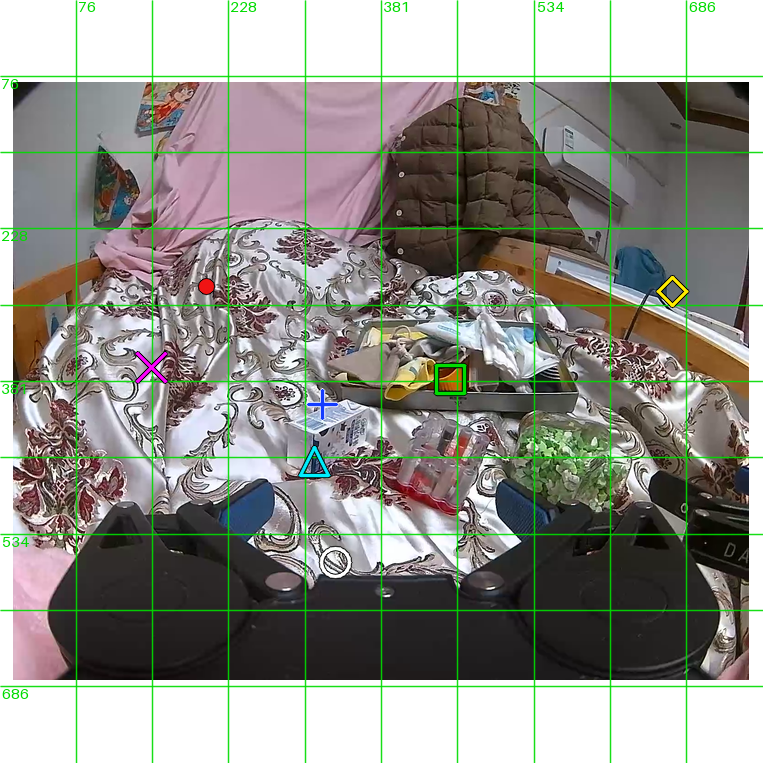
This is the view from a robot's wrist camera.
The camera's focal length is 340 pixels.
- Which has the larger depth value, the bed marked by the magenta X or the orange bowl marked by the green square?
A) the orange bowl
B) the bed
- A
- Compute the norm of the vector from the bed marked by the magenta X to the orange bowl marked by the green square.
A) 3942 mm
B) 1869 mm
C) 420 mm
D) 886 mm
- C
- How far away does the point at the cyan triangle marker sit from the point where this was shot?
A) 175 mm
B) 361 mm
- B
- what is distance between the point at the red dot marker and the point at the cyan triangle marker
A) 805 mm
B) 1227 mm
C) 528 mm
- C
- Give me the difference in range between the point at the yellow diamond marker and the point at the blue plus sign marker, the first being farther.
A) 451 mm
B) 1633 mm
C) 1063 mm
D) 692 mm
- B
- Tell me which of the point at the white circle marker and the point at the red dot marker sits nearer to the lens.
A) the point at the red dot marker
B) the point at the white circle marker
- B
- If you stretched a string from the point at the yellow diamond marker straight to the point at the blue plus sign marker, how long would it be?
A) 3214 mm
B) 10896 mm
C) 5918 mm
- A
